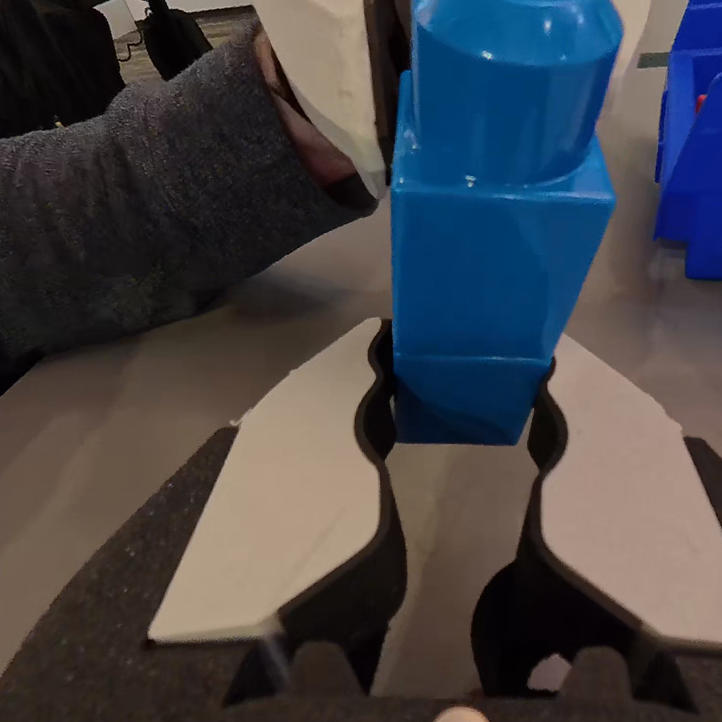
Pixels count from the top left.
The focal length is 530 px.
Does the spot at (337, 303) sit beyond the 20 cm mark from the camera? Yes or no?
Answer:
yes
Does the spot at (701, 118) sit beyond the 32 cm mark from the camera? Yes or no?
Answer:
no
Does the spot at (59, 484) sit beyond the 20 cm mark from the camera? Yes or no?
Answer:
yes
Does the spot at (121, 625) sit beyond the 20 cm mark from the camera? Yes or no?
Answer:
no
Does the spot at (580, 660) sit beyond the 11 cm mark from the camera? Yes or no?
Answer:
no
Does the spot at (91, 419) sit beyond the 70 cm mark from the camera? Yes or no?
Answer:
no
